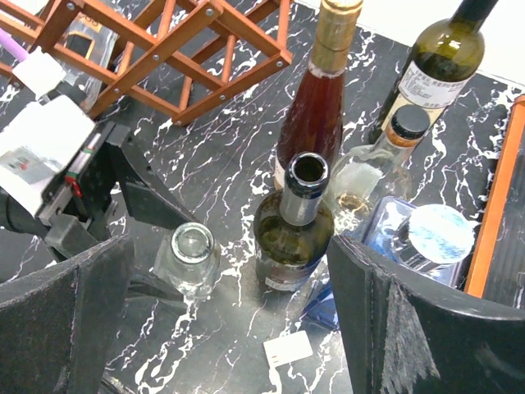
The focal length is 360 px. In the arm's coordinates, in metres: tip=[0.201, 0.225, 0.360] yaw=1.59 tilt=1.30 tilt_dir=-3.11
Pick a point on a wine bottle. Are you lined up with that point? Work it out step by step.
Wine bottle: pixel (294, 221)
Going straight down, the gripper lands at: (257, 324)
Error right in the image ≈ 0.037 m
Error up in the image ≈ 0.054 m
Image right, in the arm's axes = (cos(yaw), sin(yaw)) = (cos(1.59), sin(1.59)) = (-0.019, 1.000)
Image up, in the arm's axes = (-sin(yaw), cos(yaw)) = (-1.000, -0.019)
Move = error right × image right + error up × image up = 0.037 × (-0.019, 1.000) + 0.054 × (-1.000, -0.019) = (-0.055, 0.036) m
New position = tip + move = (0.201, 0.225) + (-0.055, 0.036) = (0.146, 0.261) m
Length of the move = √((-0.055)² + 0.036²) = 0.066 m
Lined up (within 0.02 m)? 0.066 ≥ 0.02, so no
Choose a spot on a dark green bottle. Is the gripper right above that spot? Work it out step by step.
Dark green bottle: pixel (445, 55)
Going straight down, the gripper lands at: (257, 324)
Error right in the image ≈ 0.213 m
Error up in the image ≈ 0.249 m
Image right, in the arm's axes = (cos(yaw), sin(yaw)) = (cos(1.59), sin(1.59)) = (-0.019, 1.000)
Image up, in the arm's axes = (-sin(yaw), cos(yaw)) = (-1.000, -0.019)
Move = error right × image right + error up × image up = 0.213 × (-0.019, 1.000) + 0.249 × (-1.000, -0.019) = (-0.253, 0.208) m
New position = tip + move = (0.201, 0.225) + (-0.253, 0.208) = (-0.052, 0.433) m
Length of the move = √((-0.253)² + 0.208²) = 0.328 m
Lined up (within 0.02 m)? 0.328 ≥ 0.02, so no
